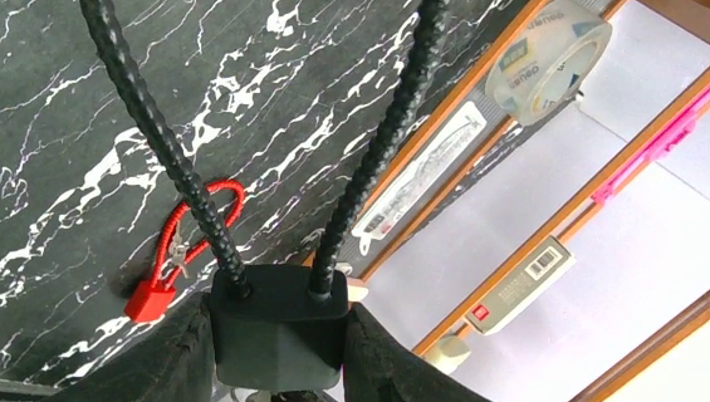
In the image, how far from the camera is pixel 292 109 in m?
0.396

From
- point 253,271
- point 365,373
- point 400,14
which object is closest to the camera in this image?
point 365,373

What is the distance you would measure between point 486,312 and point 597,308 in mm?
327

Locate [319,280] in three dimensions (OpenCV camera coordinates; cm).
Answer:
(-0.9, 1.9, 12.9)

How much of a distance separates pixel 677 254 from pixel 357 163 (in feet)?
1.759

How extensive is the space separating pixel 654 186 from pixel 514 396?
0.367 m

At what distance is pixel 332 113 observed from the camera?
438mm

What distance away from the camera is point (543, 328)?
2.610ft

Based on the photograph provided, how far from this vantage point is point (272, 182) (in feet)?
1.463

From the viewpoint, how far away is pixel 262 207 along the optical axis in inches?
18.26

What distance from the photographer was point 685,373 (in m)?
0.749

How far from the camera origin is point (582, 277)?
814mm

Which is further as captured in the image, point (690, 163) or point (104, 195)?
point (690, 163)

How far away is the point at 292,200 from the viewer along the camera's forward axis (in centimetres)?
49.0

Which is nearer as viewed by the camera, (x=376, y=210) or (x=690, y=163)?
(x=376, y=210)

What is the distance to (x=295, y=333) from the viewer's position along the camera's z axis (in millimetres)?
127

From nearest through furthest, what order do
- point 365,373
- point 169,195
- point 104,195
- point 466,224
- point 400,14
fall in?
point 365,373, point 104,195, point 169,195, point 400,14, point 466,224

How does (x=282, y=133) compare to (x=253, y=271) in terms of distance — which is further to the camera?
(x=282, y=133)

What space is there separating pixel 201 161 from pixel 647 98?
640 millimetres

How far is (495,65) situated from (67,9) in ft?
1.312

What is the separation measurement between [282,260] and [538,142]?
1.592ft

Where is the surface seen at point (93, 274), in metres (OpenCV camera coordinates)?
(-0.187, 0.052, 0.367)

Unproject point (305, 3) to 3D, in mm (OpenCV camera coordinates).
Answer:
(-30, -118, 332)
